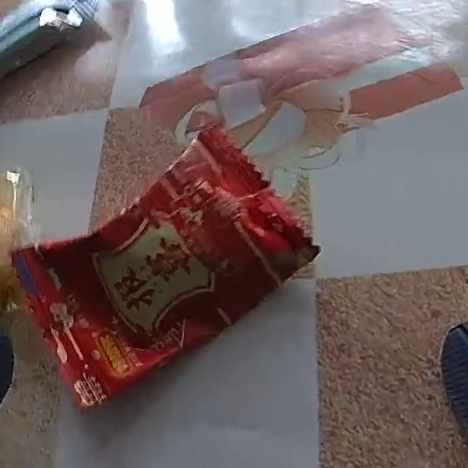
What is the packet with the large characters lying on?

A surface with a checkered pattern

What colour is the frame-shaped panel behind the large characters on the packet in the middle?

Pale gold or cream

What width must the gripper clear to close on the red pack at (165, 265)? A rough figure will do.

Somewhere near 37 millimetres.

What size is the red pack at (165, 265) along its longest edge? A rough figure will do.

Best guess, 70 millimetres.

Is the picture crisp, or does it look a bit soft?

It looks a bit soft and blurry, with bright glare near the top.

